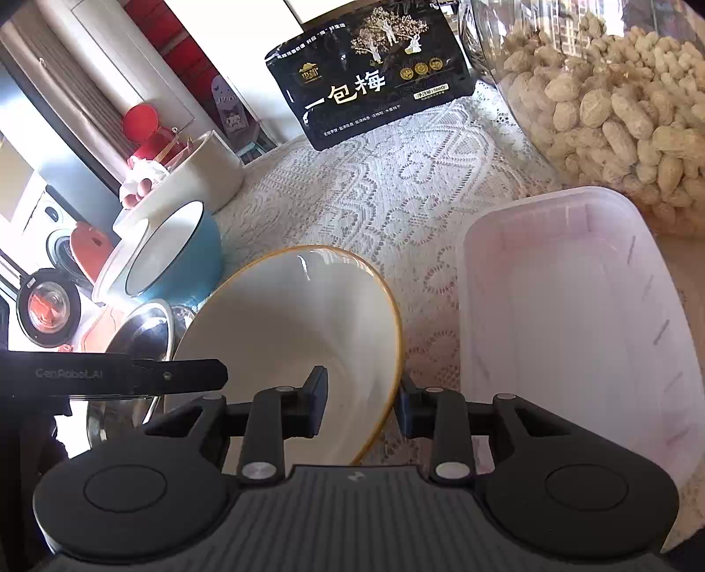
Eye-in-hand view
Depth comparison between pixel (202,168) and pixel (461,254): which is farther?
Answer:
pixel (202,168)
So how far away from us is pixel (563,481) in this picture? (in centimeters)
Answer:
4.6 cm
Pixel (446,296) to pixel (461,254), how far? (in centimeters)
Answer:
4.2 cm
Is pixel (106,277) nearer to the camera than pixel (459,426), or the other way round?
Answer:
pixel (459,426)
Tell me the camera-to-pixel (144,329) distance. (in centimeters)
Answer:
29.7 cm
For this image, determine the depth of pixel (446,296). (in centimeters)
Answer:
21.4 cm
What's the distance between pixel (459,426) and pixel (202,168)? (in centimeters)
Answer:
48.4 cm
